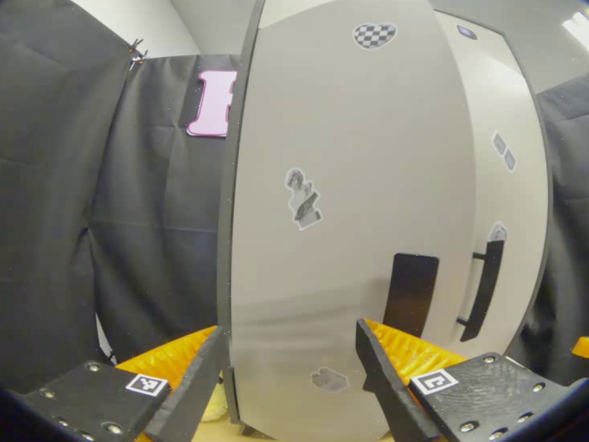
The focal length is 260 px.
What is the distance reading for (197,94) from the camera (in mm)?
865

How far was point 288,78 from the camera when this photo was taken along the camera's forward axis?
26.9 centimetres

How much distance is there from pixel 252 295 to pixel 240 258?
2.21 inches

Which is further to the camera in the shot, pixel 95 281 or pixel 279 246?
pixel 95 281

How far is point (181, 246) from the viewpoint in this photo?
82.0 cm

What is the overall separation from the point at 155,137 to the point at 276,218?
2.697 ft

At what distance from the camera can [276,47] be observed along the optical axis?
0.922 feet

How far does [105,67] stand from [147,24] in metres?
1.163

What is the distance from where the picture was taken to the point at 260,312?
305mm

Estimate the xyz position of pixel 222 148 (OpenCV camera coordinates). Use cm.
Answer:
(-26.2, -29.4, 86.7)

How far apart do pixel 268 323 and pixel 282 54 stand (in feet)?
1.303

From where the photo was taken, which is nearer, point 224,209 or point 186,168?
point 224,209

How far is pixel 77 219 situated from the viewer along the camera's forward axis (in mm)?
664

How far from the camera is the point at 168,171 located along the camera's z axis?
0.828 meters

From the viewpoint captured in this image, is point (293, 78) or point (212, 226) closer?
point (293, 78)

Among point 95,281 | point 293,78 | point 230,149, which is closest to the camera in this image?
point 293,78

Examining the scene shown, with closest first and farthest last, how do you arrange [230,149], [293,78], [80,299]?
[293,78]
[230,149]
[80,299]

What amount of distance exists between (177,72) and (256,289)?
1.091 metres

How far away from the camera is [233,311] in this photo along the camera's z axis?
1.078 ft

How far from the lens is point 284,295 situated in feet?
0.929

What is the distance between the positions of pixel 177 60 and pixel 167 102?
27.9 centimetres

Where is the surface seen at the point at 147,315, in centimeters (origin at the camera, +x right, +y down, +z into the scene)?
(-53.8, 41.5, 78.2)

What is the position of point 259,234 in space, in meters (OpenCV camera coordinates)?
(-0.041, 0.019, 0.300)
